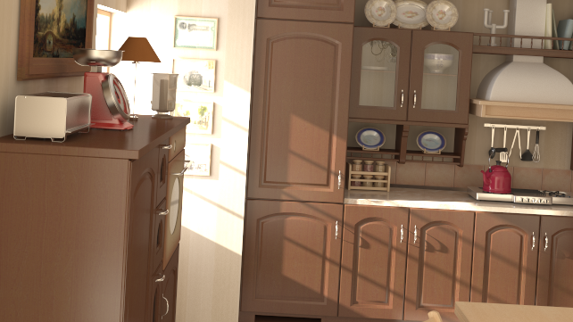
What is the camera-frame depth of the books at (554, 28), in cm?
533.8
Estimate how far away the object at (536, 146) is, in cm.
543.5
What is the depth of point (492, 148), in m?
5.426
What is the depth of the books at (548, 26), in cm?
533.1
